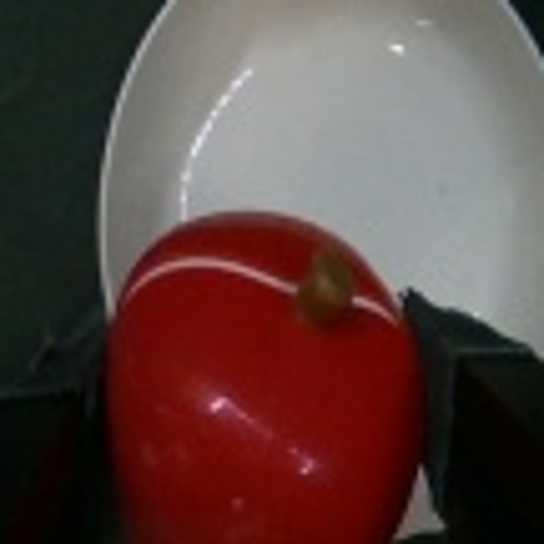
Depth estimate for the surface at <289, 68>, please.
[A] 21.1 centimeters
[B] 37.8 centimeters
A
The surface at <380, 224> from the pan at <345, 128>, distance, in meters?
0.021 meters.
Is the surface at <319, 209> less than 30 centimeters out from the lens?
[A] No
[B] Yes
B
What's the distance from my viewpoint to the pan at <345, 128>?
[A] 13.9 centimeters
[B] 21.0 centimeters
B
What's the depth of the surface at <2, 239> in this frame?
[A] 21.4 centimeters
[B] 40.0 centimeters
A
